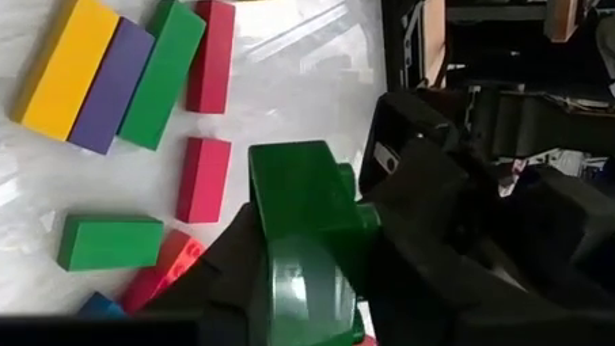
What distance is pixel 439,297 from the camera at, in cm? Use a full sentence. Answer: Pixel 439,297 is at a depth of 6.4 centimetres.
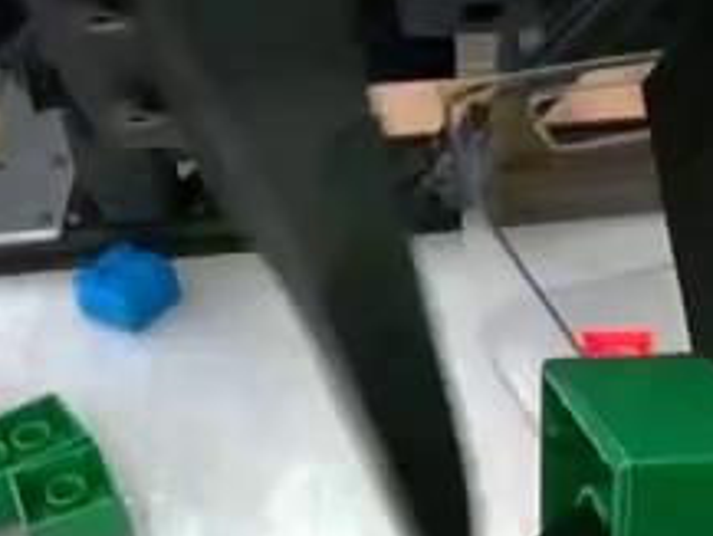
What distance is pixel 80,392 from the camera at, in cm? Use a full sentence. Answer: Pixel 80,392 is at a depth of 47.4 centimetres.
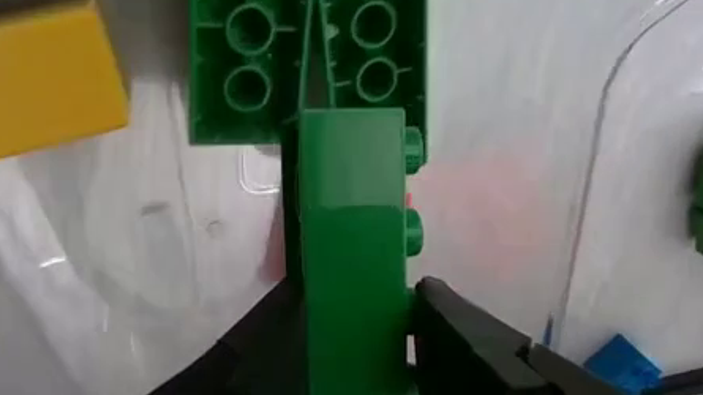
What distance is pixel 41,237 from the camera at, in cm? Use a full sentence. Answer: Pixel 41,237 is at a depth of 17.0 centimetres.
